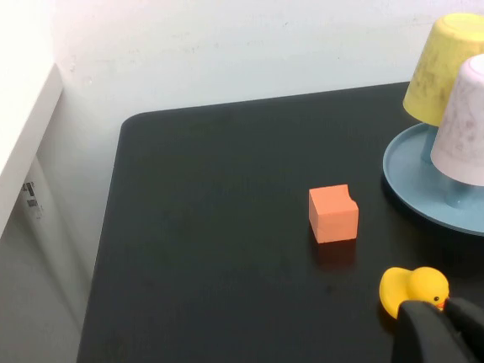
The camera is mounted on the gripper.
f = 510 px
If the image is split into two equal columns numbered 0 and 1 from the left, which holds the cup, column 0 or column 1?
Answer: column 1
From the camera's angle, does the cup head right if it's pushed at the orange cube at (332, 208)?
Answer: no
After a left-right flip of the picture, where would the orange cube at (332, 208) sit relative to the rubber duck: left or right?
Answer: right
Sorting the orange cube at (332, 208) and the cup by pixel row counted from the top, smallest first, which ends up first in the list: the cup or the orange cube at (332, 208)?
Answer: the cup
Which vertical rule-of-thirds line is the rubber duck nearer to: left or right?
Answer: right
